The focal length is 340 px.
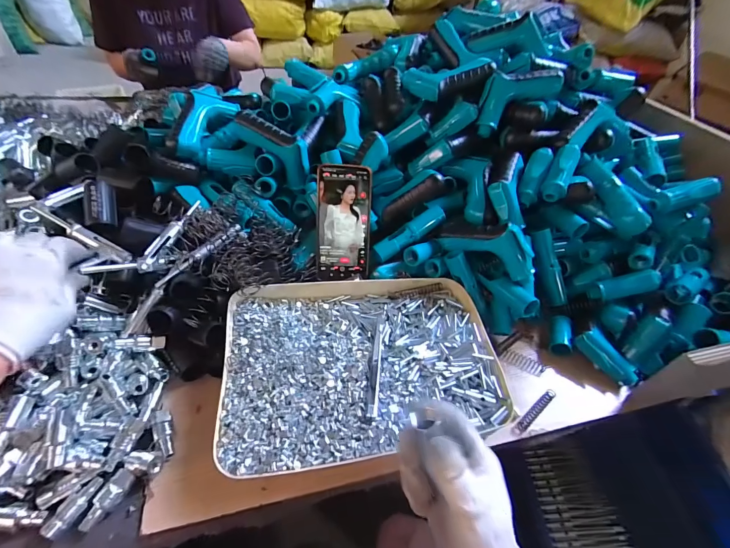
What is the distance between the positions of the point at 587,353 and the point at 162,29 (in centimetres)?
152.9

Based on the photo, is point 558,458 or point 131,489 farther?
point 558,458

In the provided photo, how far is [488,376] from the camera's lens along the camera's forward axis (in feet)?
1.373

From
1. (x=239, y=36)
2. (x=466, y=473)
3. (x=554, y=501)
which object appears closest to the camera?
(x=466, y=473)

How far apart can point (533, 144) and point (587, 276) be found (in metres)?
0.228

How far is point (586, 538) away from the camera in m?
0.546

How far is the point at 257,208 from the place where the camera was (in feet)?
1.662

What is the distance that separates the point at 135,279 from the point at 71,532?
27.6 cm

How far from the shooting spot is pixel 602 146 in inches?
22.44

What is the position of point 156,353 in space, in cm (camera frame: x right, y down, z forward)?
(-26.2, 9.9, 43.1)

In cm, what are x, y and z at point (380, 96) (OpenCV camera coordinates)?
(2.7, -30.7, 59.2)

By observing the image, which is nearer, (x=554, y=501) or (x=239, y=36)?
(x=554, y=501)

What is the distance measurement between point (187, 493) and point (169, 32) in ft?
4.641

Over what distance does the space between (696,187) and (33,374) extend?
2.938 feet

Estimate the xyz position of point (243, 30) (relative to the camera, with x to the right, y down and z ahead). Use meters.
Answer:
(-0.446, -0.895, 1.264)

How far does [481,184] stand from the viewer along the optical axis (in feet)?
1.732

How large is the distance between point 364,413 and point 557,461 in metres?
0.468

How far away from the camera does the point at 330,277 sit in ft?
1.651

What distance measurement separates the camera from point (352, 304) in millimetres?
498

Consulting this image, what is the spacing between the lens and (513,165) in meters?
0.528

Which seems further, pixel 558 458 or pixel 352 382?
pixel 558 458

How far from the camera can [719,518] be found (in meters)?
0.496

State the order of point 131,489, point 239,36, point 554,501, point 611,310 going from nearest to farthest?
1. point 131,489
2. point 611,310
3. point 554,501
4. point 239,36
